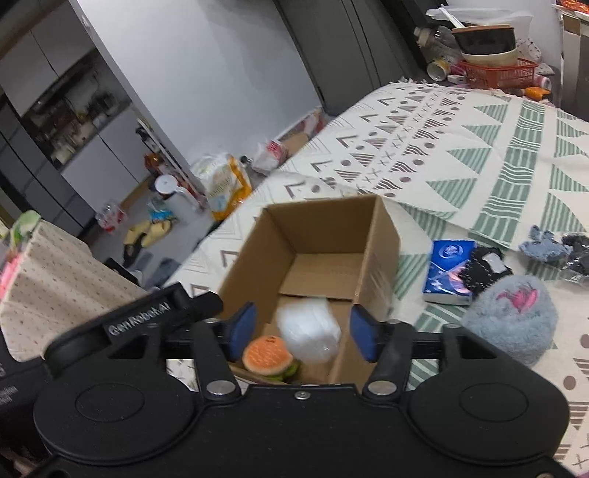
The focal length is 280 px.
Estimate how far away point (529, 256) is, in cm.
20.8
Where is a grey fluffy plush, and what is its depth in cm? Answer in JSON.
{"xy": [514, 314], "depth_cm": 16.6}
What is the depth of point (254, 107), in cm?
135.5
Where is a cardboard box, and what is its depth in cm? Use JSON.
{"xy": [336, 249], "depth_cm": 36.0}
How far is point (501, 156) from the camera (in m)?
0.334
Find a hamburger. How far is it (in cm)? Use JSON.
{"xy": [267, 357], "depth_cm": 26.6}
